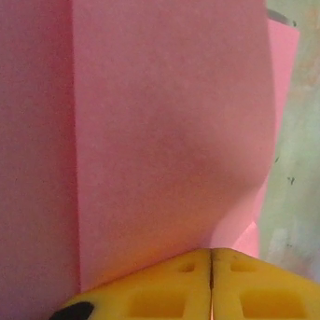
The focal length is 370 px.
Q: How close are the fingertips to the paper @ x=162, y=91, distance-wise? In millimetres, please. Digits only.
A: 45
